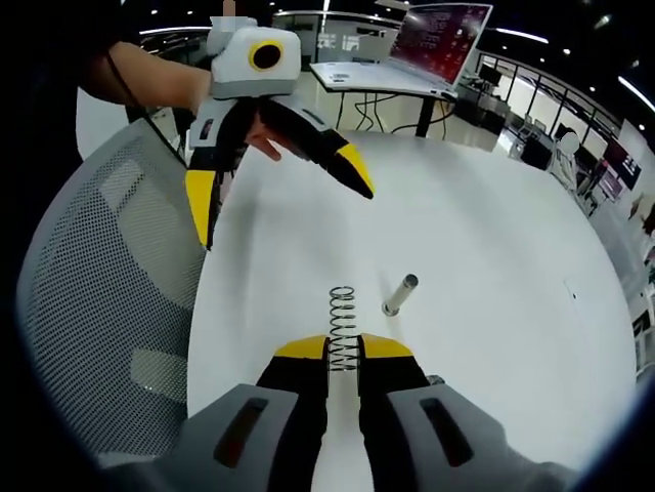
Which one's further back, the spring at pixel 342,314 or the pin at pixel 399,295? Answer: the spring
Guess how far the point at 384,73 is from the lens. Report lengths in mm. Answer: around 361 millimeters
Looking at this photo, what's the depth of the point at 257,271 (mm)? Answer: around 217 millimeters
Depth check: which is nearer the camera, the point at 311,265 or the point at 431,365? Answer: the point at 431,365
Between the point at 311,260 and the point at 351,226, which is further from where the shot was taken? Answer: the point at 351,226
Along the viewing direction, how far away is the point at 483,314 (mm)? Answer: around 196 millimeters
